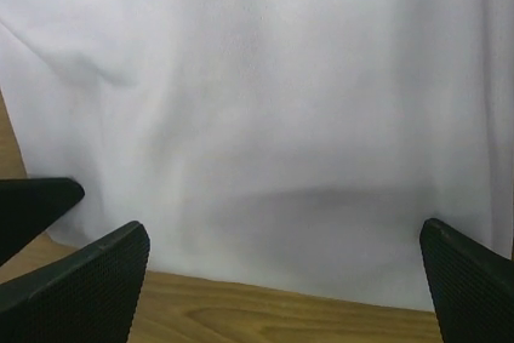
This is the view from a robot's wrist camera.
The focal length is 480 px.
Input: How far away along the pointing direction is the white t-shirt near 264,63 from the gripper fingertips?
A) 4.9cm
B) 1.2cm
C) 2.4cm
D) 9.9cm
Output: A)
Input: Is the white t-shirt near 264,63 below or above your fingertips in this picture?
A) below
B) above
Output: B)
